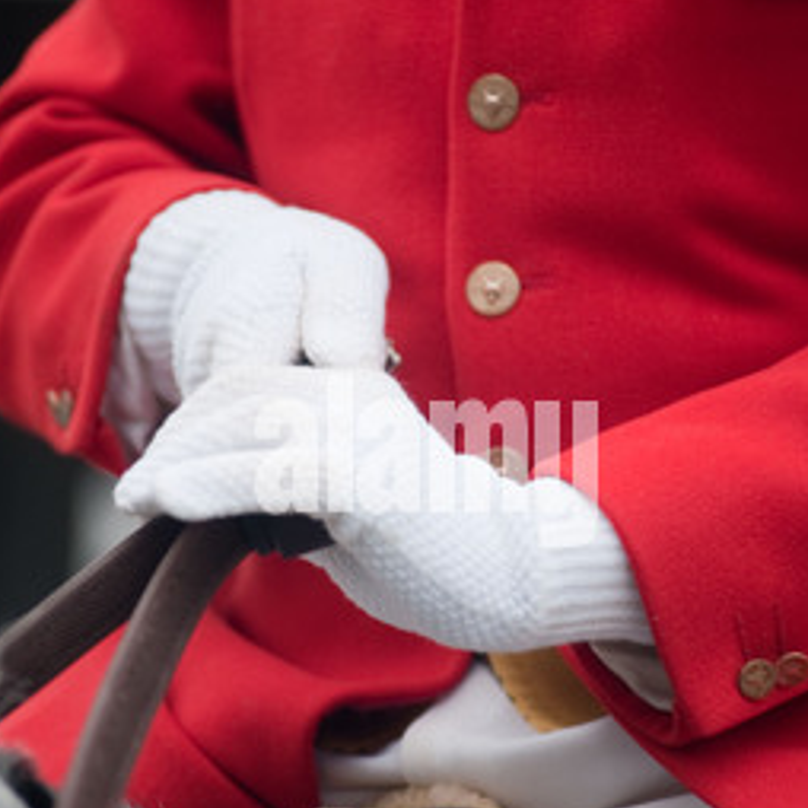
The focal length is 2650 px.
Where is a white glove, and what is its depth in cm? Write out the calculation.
Location: (396, 507)
Edges: (173, 418), (644, 615)
Apparent size = √((644 - 173)² + (615 - 418)²) = 511 px
True size ≈ 18.0 cm
Distance = focal length × true size / apparent size = 2650 × 18.0 / 511 = 93.3 cm
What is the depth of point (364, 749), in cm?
110.6
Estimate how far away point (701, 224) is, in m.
1.066
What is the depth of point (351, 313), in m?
1.020
